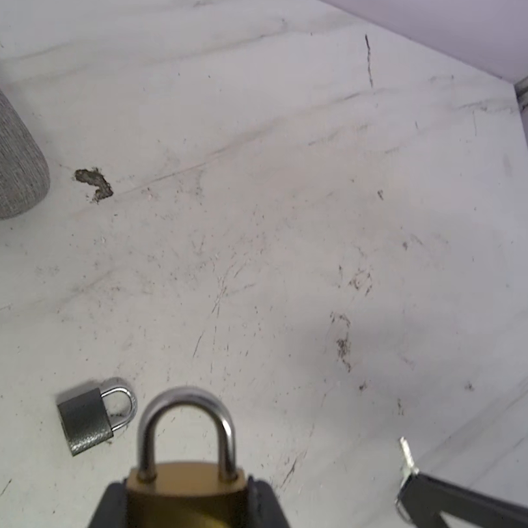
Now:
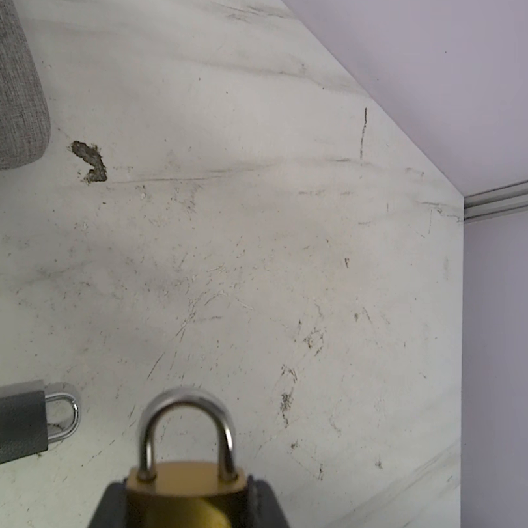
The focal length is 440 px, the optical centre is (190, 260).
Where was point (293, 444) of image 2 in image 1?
[362, 386]
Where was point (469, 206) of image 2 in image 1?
[523, 92]
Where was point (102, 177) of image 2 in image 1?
[108, 193]
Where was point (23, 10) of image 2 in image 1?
[7, 77]
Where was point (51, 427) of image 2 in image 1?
[113, 417]
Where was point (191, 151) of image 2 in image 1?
[186, 142]
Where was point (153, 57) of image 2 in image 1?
[129, 72]
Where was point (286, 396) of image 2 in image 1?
[341, 341]
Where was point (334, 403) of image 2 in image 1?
[399, 337]
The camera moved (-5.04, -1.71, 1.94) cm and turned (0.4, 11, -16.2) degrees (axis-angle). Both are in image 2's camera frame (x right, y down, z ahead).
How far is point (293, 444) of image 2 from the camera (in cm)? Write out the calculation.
Same point in image 1: (362, 386)
Lens distortion: small, but non-square pixels can throw off triangulation
Estimated depth ≈ 38.8 cm
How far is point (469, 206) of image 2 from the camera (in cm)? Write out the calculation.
Same point in image 1: (523, 92)
Lens distortion: small, but non-square pixels can throw off triangulation
Estimated depth ≈ 73.0 cm
